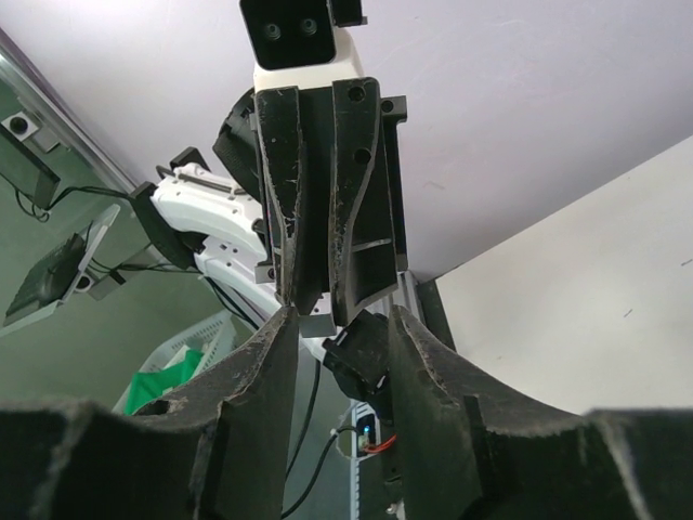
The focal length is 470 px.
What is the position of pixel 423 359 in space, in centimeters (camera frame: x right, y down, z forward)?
(1.6, 2.1, 9.7)

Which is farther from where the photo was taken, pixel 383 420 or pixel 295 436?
pixel 295 436

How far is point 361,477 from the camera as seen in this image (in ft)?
1.81

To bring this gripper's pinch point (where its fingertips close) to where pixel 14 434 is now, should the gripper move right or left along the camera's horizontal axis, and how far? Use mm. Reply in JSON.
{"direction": "left", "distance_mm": 22}

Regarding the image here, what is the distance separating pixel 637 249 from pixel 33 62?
876 mm

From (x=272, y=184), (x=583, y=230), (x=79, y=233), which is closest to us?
(x=272, y=184)

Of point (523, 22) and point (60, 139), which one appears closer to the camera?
point (523, 22)

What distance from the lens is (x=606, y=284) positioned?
1.809ft

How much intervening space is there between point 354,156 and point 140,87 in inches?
24.52

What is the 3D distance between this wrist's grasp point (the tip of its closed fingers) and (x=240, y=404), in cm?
7.6

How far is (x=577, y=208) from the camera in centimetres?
69.6

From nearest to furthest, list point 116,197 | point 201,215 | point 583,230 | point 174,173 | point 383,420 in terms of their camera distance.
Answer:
1. point 201,215
2. point 174,173
3. point 383,420
4. point 583,230
5. point 116,197

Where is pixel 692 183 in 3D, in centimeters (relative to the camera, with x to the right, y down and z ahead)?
(44.3, -9.8, 58.9)

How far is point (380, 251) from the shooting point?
22.4 centimetres

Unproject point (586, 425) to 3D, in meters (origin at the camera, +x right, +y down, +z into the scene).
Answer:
(0.017, 0.012, 0.033)

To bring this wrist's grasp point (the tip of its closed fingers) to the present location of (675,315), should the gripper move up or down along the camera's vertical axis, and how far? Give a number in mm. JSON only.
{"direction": "down", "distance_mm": 39}

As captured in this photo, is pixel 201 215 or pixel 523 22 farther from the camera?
pixel 523 22

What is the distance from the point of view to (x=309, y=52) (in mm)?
236

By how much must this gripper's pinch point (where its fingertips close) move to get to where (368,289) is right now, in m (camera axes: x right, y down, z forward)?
(0.011, -0.004, 0.060)

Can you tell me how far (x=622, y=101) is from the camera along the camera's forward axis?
69.9cm

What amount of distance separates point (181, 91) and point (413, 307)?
49.1 cm

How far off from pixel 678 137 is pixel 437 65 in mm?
397

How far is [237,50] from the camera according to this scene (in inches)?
26.29

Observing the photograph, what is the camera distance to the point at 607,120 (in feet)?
2.34

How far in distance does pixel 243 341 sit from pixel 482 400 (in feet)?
3.02

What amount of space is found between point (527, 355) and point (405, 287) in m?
0.30

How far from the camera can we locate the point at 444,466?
0.06 metres
